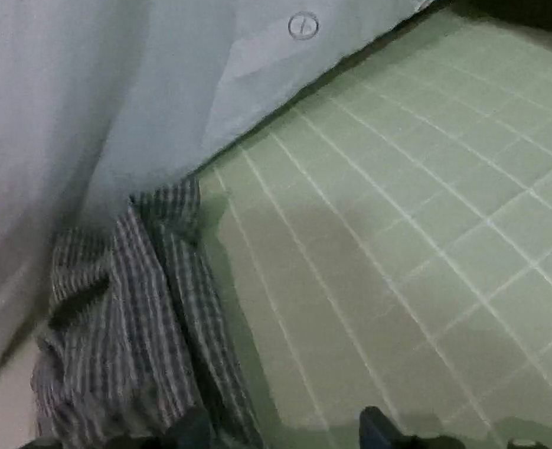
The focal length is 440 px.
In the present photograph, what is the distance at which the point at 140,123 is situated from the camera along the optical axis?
16.09 inches

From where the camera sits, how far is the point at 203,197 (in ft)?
1.400

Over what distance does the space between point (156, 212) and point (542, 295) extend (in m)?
0.333

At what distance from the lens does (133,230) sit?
37.7cm

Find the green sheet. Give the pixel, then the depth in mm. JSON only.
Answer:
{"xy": [515, 251], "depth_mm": 207}

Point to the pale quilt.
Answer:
[101,45]

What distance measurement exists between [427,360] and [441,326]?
0.77 inches

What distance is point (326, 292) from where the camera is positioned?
26.0 cm

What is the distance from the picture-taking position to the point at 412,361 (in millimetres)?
199

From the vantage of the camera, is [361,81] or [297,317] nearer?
[297,317]

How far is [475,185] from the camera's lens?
0.252 meters

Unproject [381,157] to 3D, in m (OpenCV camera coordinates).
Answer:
(0.078, -0.051, 0.319)

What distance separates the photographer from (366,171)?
319 millimetres

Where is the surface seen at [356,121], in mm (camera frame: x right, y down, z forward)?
(69, -91, 372)

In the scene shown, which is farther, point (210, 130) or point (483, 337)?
point (210, 130)

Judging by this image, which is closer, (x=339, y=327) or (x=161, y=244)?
(x=339, y=327)

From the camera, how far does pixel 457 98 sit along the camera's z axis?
0.320m

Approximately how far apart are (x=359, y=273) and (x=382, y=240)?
0.026 metres

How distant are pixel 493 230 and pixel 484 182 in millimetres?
40
